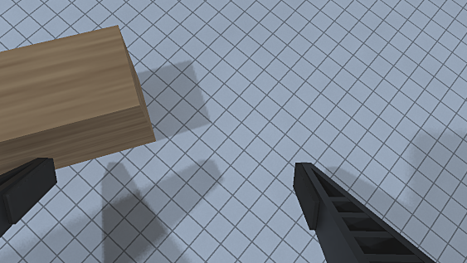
**Is the block left or right of the gripper, and by how much, in cm? Tell me briefly.**
Around 5.0 cm to the left.

**Work out where to send the fingers, relative to themselves, to reach the spot at pixel x=260, y=28. I need it in cm. Answer in a sentence.**
The spot at pixel x=260, y=28 is 3.9 cm to the right, 5.0 cm up and 8.6 cm forward.

**How far is the spot at pixel x=236, y=128 from the end of the gripper fingers, in cm? Tell me briefly.**
5.6 cm in a straight line.

